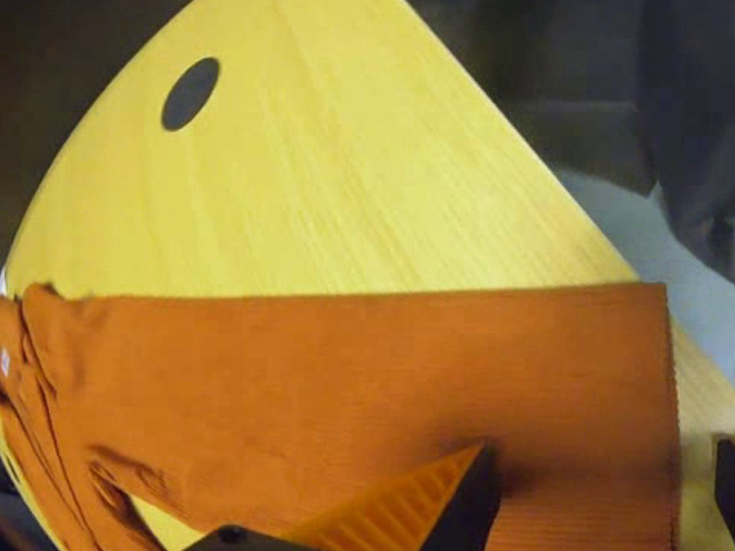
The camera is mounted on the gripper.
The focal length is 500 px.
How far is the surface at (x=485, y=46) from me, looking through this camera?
~54.8 cm
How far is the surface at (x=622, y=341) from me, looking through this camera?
~13.9 cm
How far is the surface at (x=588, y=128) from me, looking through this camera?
~64.8 cm
